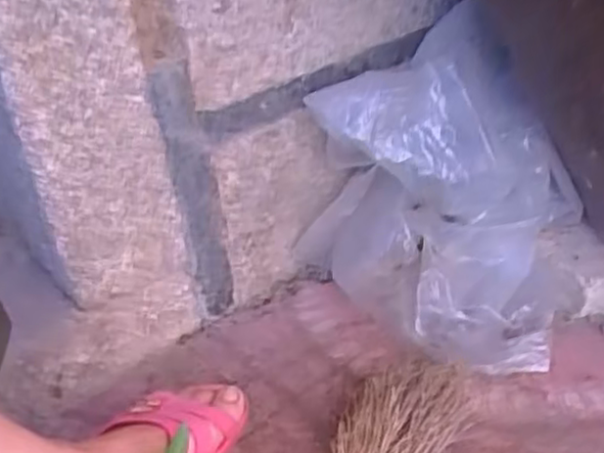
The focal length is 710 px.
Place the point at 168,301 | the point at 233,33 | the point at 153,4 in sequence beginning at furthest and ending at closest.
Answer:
the point at 168,301
the point at 233,33
the point at 153,4

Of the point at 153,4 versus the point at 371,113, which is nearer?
the point at 153,4

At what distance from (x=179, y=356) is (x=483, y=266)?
11.50 inches

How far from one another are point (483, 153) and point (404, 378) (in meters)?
0.234

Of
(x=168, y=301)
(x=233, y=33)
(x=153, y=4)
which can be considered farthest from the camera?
(x=168, y=301)

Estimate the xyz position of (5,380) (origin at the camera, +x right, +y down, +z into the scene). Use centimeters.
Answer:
(-23.6, 12.3, 56.0)

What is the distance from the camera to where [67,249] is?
54.9cm

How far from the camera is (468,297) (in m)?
0.655

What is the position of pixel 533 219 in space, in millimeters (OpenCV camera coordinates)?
(204, -6, 628)

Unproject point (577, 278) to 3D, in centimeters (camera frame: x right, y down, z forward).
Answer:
(24.0, 4.5, 62.2)

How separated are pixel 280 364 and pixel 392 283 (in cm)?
13.0

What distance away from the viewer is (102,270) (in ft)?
1.887

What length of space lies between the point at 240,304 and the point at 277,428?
156 millimetres

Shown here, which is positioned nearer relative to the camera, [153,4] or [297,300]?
[153,4]

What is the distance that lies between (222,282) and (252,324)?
0.049m

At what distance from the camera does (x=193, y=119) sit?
0.580 metres

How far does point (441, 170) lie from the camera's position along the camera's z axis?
63.5cm

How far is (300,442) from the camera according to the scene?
55.0cm

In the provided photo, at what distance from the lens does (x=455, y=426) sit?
492mm

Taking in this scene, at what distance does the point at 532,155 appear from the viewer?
0.625m

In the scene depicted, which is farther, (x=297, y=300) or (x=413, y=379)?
(x=297, y=300)

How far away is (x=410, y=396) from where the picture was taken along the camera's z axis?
1.684ft

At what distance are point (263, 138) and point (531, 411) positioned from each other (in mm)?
321
